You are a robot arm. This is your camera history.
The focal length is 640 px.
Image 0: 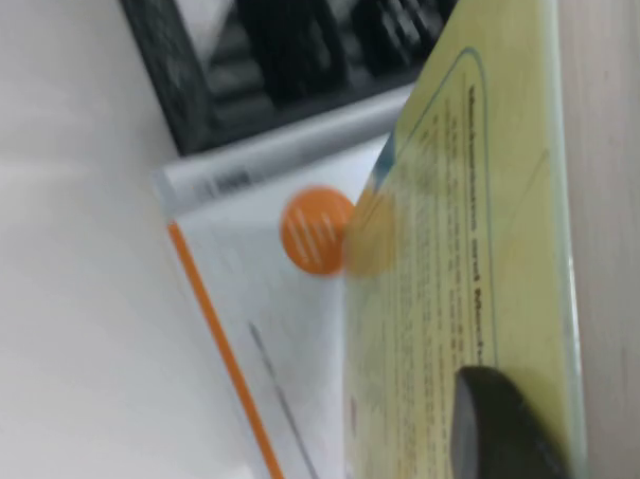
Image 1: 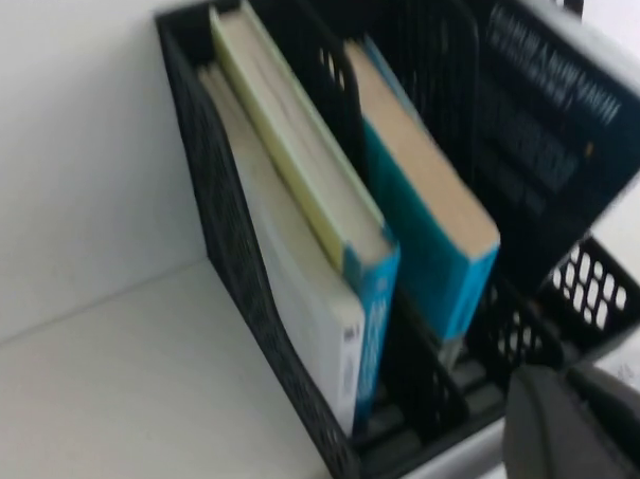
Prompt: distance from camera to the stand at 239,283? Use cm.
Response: 51.4

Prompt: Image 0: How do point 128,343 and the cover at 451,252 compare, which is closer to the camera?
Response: cover at 451,252

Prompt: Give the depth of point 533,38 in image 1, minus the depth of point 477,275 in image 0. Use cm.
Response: 28.2

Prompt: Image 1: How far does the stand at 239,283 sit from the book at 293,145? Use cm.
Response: 19.4

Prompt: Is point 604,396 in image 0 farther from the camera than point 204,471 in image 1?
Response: no

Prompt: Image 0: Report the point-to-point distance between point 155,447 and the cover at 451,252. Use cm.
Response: 32.7

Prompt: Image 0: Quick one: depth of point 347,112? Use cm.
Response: 43.2

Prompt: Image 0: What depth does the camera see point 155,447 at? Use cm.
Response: 40.9

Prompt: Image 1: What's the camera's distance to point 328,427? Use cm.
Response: 43.7

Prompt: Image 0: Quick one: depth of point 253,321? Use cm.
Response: 36.8

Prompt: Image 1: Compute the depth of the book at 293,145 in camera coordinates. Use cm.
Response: 34.8

